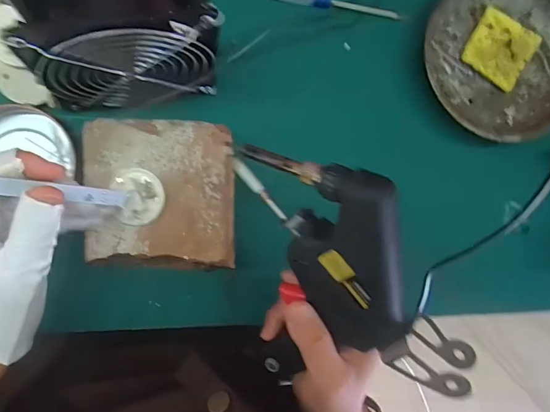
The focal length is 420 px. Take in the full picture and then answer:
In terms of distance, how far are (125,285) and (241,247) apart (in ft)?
0.317

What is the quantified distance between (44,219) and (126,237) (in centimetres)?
7.5

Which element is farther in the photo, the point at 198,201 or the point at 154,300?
the point at 154,300

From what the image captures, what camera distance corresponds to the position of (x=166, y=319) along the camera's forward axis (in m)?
0.340

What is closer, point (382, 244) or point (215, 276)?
point (382, 244)

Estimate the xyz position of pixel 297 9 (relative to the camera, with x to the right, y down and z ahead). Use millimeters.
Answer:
(19, -168, 371)

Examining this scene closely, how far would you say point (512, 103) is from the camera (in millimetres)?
399

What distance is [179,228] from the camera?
0.296 meters

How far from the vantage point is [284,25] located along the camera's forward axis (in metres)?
0.375

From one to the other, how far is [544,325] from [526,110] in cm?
24.9

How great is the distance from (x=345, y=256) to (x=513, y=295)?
13.73 inches

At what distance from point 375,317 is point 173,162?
170 millimetres

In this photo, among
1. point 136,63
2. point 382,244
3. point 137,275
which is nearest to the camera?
point 382,244

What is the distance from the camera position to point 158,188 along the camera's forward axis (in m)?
0.288

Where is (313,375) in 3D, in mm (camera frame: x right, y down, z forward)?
(25, 109, 268)

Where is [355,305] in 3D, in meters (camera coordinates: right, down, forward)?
(0.047, 0.059, 0.251)

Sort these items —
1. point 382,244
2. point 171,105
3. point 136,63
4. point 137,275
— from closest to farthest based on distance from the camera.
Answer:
point 382,244, point 136,63, point 137,275, point 171,105

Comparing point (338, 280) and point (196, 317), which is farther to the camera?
point (196, 317)

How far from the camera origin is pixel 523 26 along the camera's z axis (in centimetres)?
40.0

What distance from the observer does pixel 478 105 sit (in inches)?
15.52

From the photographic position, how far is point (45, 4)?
233 mm

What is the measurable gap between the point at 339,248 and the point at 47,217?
0.160m

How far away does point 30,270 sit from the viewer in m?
0.220
